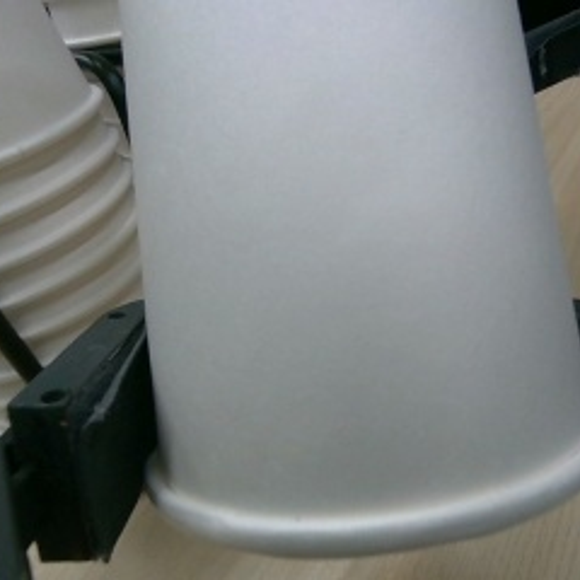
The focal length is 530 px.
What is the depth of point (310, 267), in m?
0.06
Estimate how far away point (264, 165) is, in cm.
6.2
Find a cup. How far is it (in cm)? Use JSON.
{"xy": [354, 264], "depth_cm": 6.1}
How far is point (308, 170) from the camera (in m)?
0.06
